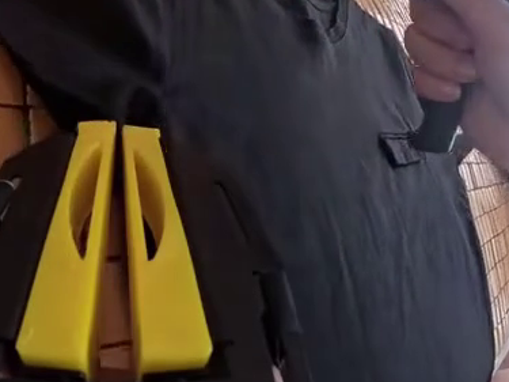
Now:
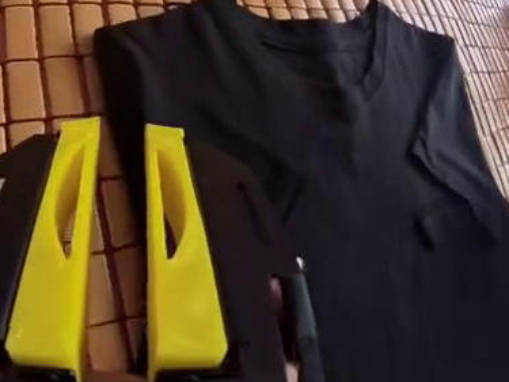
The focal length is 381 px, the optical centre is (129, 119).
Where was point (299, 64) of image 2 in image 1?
[281, 0]
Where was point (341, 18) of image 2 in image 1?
out of view
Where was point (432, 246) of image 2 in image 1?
[396, 168]
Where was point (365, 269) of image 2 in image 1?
[344, 158]
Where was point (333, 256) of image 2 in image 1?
[317, 135]
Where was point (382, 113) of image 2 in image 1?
[345, 56]
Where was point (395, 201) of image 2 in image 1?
[362, 119]
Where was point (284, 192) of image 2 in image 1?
[274, 72]
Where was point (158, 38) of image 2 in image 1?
out of view
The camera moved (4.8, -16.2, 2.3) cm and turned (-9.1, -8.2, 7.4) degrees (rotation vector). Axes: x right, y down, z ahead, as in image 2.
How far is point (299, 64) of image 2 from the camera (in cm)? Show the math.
Match in image 1: (281, 0)
Lens distortion: too large to triangulate
Depth by eye: about 30.9 cm
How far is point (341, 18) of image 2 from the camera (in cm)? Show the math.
Match in image 1: out of view, so can't triangulate
Depth by eye: about 35.3 cm
